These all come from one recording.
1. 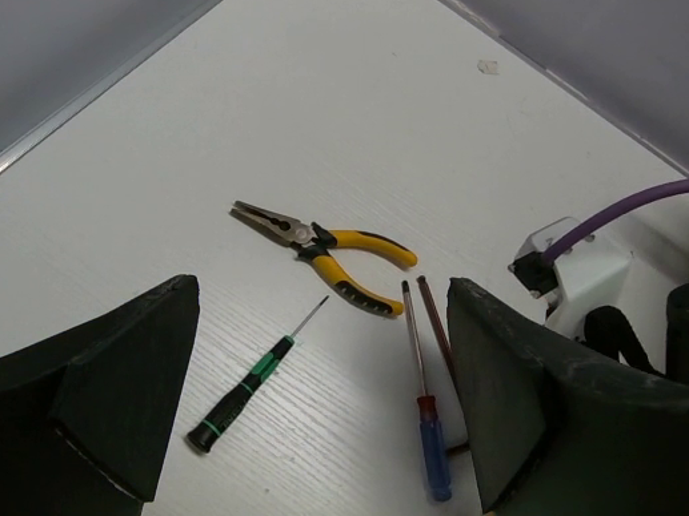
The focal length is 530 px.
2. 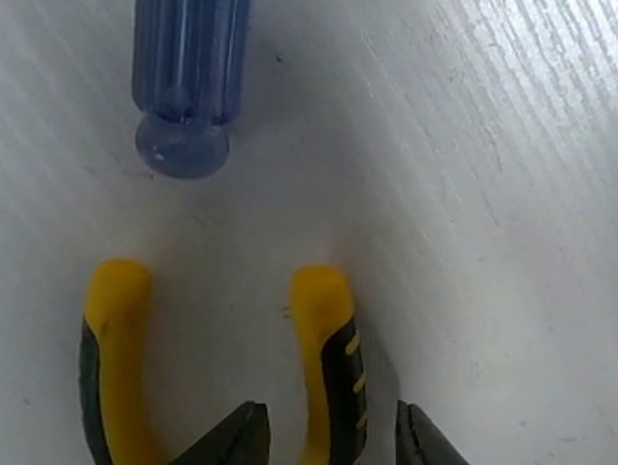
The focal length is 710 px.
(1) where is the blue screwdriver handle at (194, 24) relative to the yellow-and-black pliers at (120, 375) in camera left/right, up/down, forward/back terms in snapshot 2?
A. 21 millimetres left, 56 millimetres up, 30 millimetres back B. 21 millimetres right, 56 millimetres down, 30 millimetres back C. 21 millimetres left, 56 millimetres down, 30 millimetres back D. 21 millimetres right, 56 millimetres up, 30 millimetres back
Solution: D
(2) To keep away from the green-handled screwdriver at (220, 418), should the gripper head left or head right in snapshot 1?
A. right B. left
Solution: A
